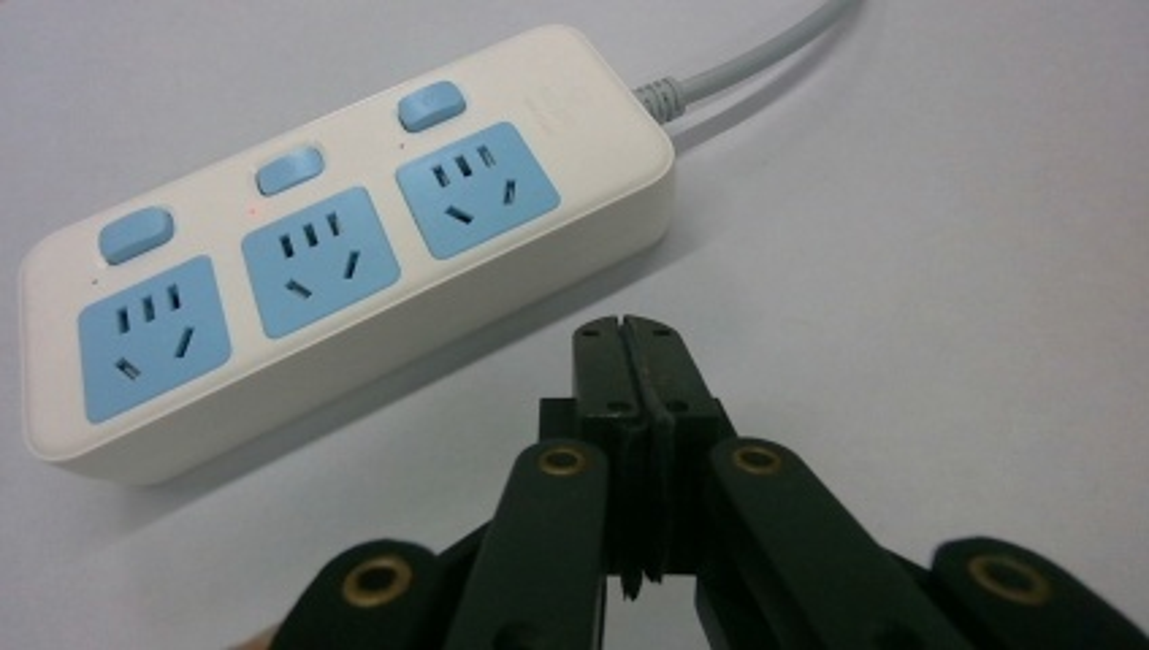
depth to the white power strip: 14.5 cm.
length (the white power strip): 16.3 cm.
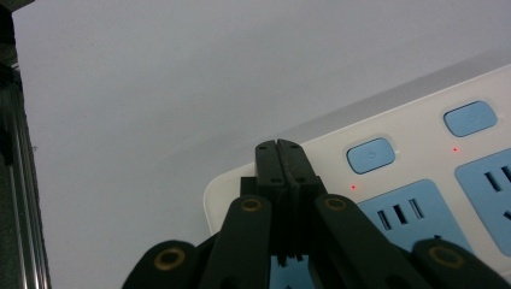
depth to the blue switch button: 10.7 cm.
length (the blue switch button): 1.8 cm.
